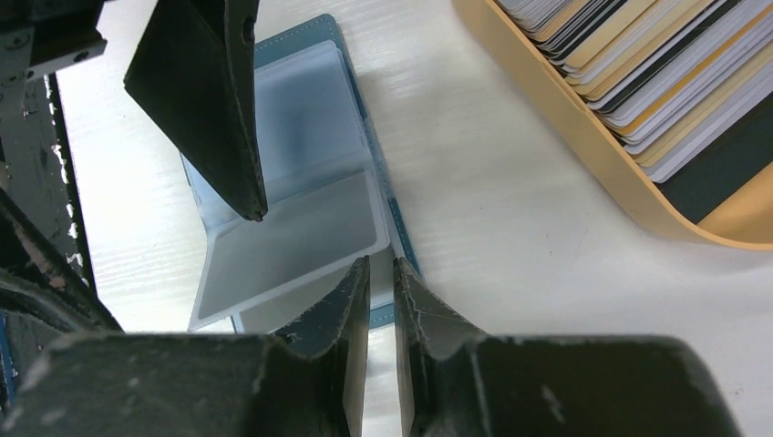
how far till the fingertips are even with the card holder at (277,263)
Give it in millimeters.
11

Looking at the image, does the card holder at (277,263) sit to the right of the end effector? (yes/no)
No

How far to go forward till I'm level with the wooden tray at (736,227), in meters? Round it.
0.02

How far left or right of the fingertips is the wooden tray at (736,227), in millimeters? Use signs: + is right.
+151

